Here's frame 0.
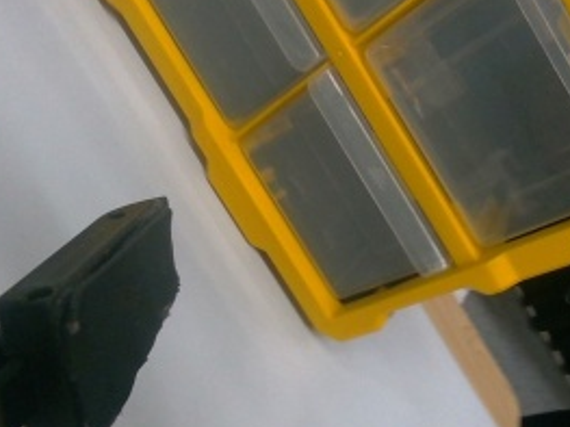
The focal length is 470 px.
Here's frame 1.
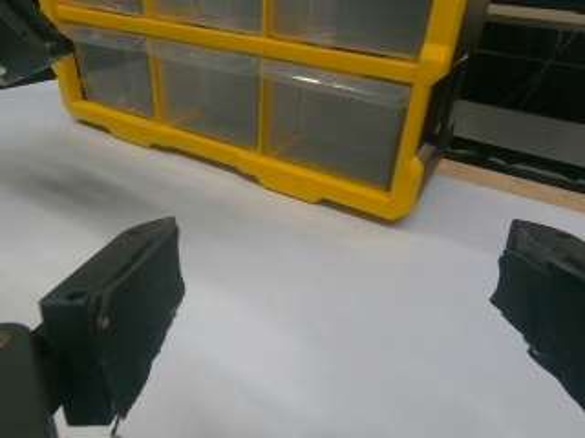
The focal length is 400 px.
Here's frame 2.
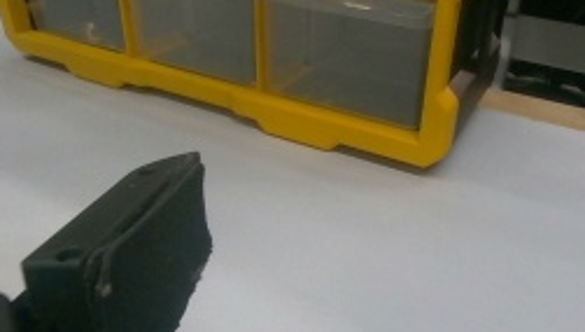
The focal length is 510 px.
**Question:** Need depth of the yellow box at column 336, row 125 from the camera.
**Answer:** Roughly 322 millimeters from the viewpoint.

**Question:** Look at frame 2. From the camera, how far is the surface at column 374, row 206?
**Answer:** It's 284 millimeters away.

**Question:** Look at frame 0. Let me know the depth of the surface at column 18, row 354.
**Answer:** The camera is 67 millimeters from the surface at column 18, row 354.

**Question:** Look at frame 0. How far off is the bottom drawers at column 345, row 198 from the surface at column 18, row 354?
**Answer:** Looks like 202 millimeters.

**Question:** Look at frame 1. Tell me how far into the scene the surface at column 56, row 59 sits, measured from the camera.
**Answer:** That's 204 millimeters.

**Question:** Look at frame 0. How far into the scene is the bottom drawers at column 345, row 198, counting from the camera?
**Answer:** Looks like 255 millimeters.

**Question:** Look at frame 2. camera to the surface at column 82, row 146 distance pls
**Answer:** I'd estimate 346 millimeters.

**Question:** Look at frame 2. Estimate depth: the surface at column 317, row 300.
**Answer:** About 227 millimeters.

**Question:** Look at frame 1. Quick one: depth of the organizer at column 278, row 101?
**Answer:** 316 millimeters or so.

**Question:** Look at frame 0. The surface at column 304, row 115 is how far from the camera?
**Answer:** The surface at column 304, row 115 sits about 250 millimeters away.

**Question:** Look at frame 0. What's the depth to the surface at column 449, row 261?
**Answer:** I'd say 230 millimeters.

